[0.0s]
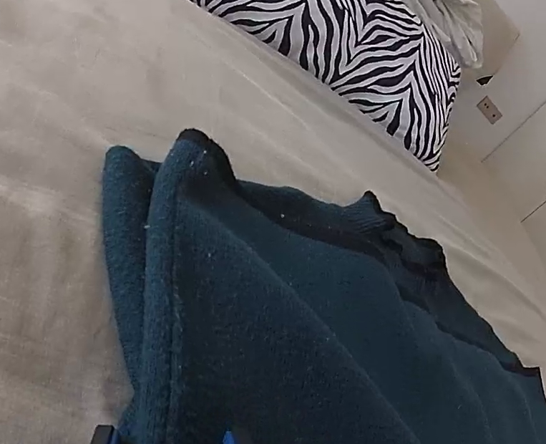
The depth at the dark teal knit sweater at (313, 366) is 14 cm.
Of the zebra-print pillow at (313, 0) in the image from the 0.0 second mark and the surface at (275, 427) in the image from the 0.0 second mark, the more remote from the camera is the zebra-print pillow at (313, 0) in the image from the 0.0 second mark.
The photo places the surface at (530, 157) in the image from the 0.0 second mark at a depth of 175 cm.
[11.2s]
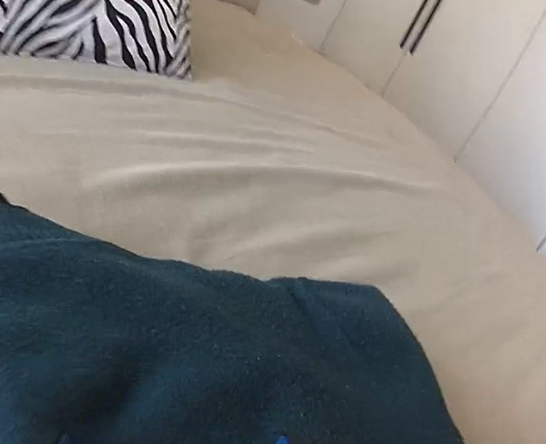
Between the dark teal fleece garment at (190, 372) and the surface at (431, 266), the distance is 27 cm.
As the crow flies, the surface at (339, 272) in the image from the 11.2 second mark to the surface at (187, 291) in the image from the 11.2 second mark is 13 cm.
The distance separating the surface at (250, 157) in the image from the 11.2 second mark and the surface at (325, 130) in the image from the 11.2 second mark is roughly 18 cm.
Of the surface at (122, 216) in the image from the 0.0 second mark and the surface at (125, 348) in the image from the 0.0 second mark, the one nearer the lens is the surface at (125, 348) in the image from the 0.0 second mark.
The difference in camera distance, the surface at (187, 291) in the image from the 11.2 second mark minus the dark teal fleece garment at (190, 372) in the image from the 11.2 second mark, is 4 cm.
